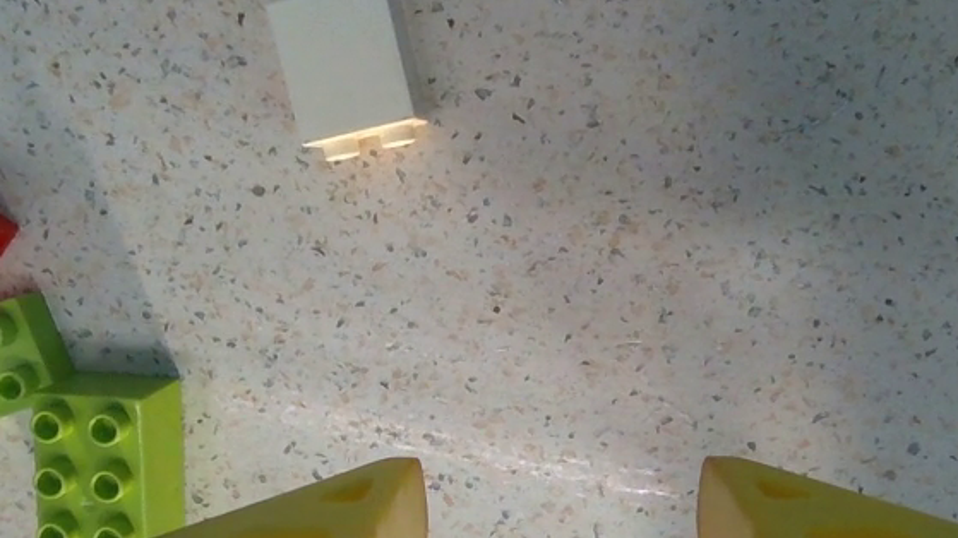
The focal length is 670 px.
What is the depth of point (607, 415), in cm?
19.6
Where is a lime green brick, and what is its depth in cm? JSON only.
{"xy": [108, 429], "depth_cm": 18.2}
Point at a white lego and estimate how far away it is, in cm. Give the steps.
Position in the image: (340, 38)
Opposite edges: (286, 86), (411, 54)
Span in pixels = sqrt((411 - 286)^2 + (86 - 54)^2) = 129 px
Physical span: about 3.3 cm
Distance = focal length * physical span / span in pixels = 670 * 3.3 / 129 = 17.1 cm
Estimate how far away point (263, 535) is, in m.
0.070
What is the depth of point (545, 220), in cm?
19.0
